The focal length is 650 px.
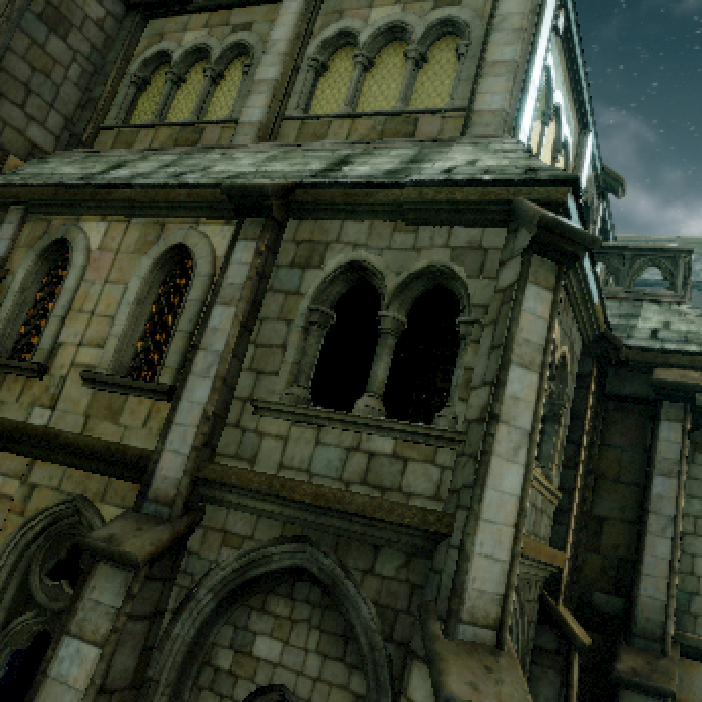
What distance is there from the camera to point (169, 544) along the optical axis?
22.7 ft

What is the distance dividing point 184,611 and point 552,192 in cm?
582

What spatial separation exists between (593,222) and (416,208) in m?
9.20

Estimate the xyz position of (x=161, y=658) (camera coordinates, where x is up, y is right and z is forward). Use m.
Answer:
(-3.15, -1.90, 7.04)

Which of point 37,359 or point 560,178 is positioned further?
point 37,359

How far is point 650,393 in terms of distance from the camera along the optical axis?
33.4 ft

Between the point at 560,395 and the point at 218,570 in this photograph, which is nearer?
the point at 218,570

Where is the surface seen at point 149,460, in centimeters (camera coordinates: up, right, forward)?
(-122, -221, 763)

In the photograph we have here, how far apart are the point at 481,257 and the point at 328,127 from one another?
16.0ft

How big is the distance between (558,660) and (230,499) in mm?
4861

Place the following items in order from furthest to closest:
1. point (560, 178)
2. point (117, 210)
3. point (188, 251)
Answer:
point (117, 210), point (188, 251), point (560, 178)

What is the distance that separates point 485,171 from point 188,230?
13.5ft

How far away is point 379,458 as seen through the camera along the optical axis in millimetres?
6638

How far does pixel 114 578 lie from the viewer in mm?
6835

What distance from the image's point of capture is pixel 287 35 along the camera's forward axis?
11.4 metres

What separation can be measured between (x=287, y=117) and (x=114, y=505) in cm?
670

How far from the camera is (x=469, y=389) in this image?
6462 millimetres

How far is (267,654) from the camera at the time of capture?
22.3ft

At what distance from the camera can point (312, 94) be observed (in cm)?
1132

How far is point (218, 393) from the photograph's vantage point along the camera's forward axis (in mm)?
7505

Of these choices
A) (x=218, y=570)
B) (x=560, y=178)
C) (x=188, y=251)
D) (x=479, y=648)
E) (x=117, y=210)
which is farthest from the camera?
(x=117, y=210)

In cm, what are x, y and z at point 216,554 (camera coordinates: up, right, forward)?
(-213, -137, 711)
